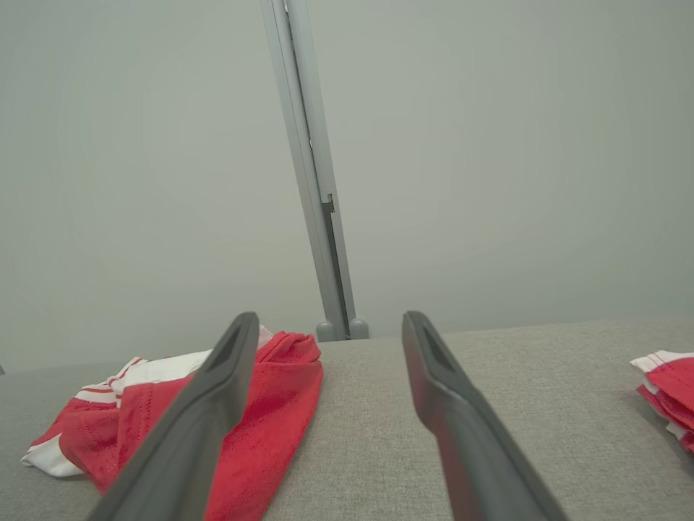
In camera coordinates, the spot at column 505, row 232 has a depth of 25.9 inches.
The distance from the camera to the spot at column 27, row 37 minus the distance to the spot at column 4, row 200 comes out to -4.0 inches.
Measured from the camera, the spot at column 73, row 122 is 26.1 inches away.
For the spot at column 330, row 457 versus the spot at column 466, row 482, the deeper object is the spot at column 330, row 457.
